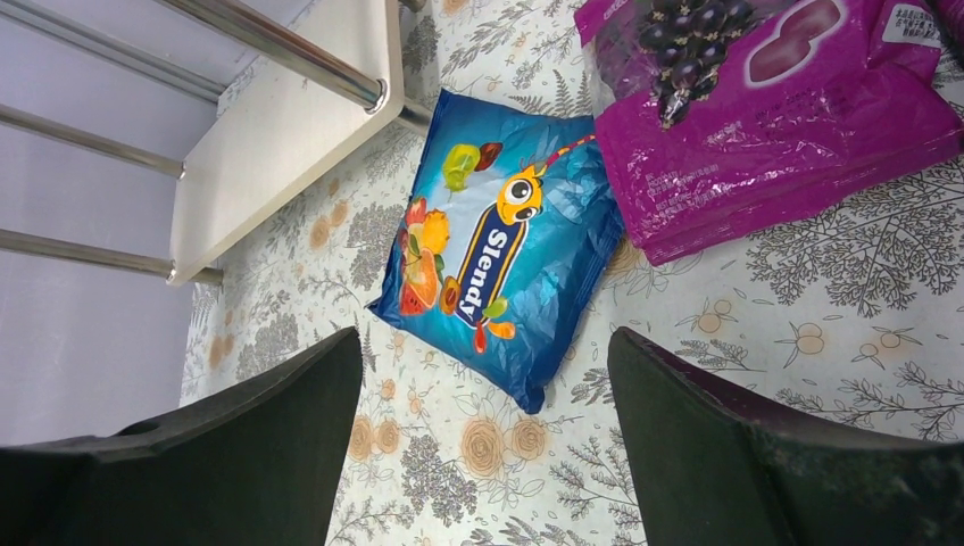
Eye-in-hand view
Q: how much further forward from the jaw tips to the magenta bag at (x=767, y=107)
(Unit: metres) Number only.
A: 0.102
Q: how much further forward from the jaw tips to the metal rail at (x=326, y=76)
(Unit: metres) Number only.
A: 0.279
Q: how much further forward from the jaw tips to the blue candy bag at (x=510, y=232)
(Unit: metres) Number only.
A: 0.146
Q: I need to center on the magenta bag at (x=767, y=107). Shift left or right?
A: right
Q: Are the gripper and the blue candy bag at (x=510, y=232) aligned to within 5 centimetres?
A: no
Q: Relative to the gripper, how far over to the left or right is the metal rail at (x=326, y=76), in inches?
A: left 4.8
